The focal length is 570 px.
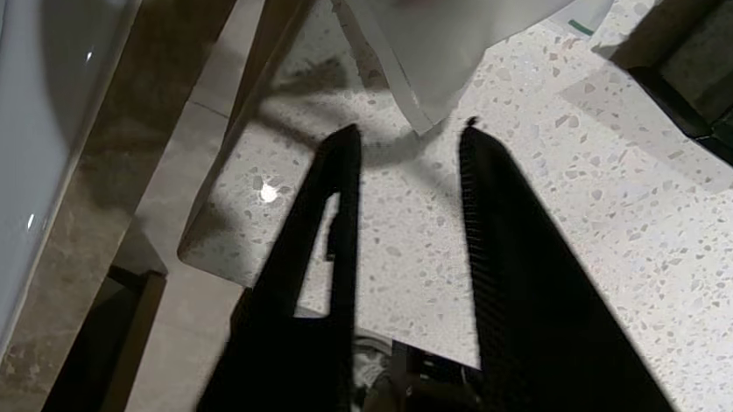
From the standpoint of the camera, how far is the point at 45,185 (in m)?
0.473

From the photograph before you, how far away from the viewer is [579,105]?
202 mm

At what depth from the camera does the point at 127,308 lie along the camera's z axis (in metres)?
1.316

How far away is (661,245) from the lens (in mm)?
243

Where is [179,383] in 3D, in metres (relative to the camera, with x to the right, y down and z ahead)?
(-0.521, 0.495, 1.616)

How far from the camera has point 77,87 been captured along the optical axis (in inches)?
16.91

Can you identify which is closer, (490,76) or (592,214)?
(490,76)

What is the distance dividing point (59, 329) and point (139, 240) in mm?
720

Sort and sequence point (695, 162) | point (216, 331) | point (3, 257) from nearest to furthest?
1. point (695, 162)
2. point (3, 257)
3. point (216, 331)

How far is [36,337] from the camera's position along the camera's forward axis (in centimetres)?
60.2

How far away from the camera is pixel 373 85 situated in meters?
0.191

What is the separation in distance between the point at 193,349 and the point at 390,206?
4.756 feet

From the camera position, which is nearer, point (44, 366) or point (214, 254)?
point (214, 254)

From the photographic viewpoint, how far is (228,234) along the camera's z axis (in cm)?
22.3

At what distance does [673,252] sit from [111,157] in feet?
1.414

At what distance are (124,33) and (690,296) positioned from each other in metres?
0.398

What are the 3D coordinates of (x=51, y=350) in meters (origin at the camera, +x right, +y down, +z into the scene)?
(-0.338, 0.154, 0.616)

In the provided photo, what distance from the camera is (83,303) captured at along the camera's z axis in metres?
0.580

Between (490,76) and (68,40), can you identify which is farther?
(68,40)

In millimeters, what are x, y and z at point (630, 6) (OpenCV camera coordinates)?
(86, -65, 182)

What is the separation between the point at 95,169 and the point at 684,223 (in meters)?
0.449

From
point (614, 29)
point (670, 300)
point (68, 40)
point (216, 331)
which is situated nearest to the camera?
point (614, 29)
